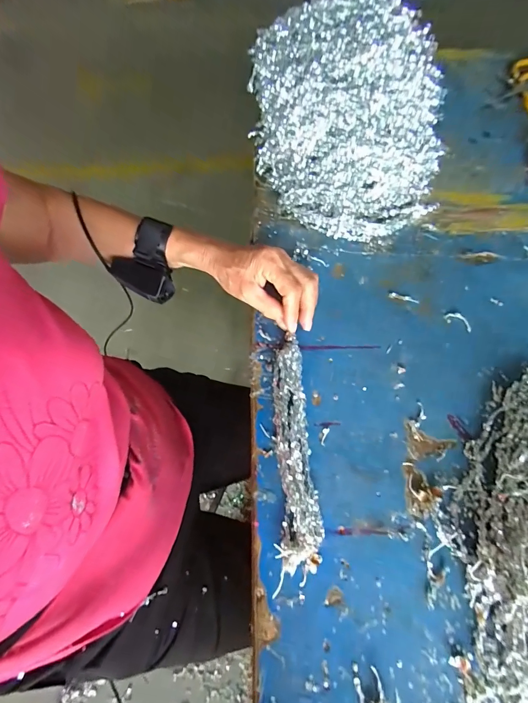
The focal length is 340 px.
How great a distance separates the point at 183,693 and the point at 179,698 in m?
0.012

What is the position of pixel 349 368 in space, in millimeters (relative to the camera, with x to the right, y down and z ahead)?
(92, 17, 355)

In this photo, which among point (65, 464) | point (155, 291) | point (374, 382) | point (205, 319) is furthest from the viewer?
point (205, 319)

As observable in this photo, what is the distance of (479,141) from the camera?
0.526 metres

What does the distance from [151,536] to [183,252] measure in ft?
0.955

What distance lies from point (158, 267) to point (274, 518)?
0.941ft

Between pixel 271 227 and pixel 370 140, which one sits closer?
pixel 370 140

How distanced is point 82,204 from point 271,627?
0.452 m

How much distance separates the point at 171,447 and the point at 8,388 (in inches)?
8.86

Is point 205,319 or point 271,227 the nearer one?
point 271,227

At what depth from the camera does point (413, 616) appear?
0.256m

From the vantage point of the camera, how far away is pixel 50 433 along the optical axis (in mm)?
224

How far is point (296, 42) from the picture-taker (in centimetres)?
38.0

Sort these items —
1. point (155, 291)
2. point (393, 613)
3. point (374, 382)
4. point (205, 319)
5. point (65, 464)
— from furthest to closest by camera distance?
point (205, 319)
point (155, 291)
point (374, 382)
point (393, 613)
point (65, 464)

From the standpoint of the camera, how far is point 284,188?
454mm

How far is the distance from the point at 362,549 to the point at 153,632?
263 millimetres

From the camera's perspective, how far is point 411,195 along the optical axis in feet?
1.449

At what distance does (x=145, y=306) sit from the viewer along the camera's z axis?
1.349 meters

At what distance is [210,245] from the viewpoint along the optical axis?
1.212 feet

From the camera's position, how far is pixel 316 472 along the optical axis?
12.11 inches

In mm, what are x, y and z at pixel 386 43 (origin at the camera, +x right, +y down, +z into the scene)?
(128, -320, 344)

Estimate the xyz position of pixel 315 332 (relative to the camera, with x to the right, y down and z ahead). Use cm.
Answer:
(5.9, -2.2, 37.5)

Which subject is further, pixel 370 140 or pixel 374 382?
pixel 370 140
